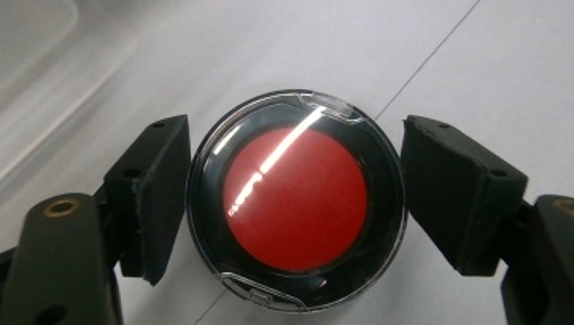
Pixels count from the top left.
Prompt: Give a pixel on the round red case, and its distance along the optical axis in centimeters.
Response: [298, 199], 8.9 cm

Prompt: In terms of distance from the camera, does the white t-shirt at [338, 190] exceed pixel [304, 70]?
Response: No white t-shirt in view

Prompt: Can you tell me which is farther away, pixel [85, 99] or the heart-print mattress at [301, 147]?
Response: Not in the image

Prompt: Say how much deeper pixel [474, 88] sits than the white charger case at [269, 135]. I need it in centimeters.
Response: Can't see any white charger case

